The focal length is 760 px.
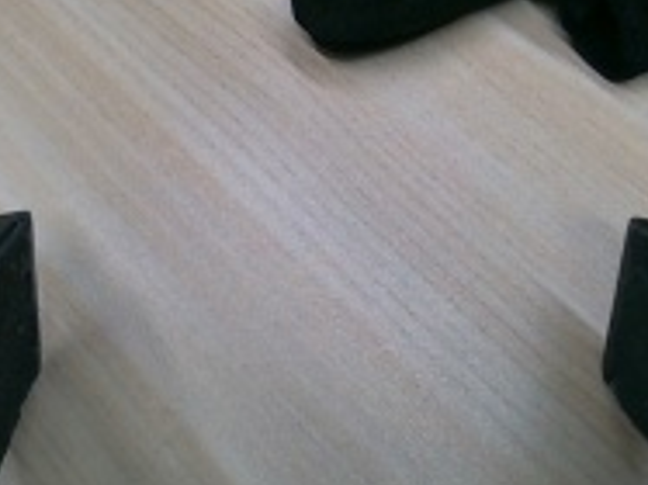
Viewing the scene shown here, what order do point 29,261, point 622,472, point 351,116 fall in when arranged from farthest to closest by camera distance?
point 351,116, point 622,472, point 29,261

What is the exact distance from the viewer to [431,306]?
0.364 ft

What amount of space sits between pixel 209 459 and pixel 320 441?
0.015 meters

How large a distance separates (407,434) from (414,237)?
0.096ft

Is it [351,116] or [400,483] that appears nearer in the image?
[400,483]

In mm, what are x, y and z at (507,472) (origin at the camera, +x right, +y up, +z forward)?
(23, -30, 102)

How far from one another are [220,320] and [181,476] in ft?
0.071

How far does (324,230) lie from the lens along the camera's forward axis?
0.376 ft

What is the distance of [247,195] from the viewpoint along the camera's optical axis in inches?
4.57

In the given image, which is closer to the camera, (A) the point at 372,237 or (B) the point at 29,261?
(B) the point at 29,261

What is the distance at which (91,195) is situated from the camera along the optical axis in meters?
0.114

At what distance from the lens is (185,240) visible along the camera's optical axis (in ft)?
0.367

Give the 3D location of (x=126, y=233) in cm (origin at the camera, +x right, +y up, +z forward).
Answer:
(-3.0, 0.1, 11.1)

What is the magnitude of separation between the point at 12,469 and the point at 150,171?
0.048 m

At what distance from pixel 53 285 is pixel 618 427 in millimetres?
80

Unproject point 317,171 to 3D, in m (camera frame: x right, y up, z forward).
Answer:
(-0.001, 0.011, 0.119)

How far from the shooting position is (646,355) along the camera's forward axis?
8.7 cm

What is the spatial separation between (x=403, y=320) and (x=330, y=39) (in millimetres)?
48

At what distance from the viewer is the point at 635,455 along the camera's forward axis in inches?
4.11

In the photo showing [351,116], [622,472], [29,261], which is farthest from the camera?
[351,116]

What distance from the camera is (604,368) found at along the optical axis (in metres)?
0.108

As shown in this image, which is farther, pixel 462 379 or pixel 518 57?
pixel 518 57

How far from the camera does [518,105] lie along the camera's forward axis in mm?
128
